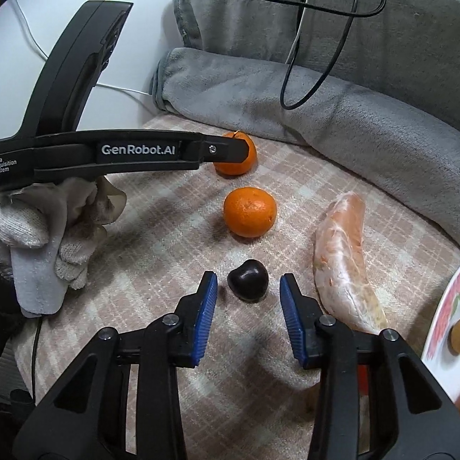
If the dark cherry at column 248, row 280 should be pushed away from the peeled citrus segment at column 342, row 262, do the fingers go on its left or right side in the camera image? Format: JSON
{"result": "right"}

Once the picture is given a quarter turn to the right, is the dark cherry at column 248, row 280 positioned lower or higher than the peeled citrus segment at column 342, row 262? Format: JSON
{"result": "higher"}

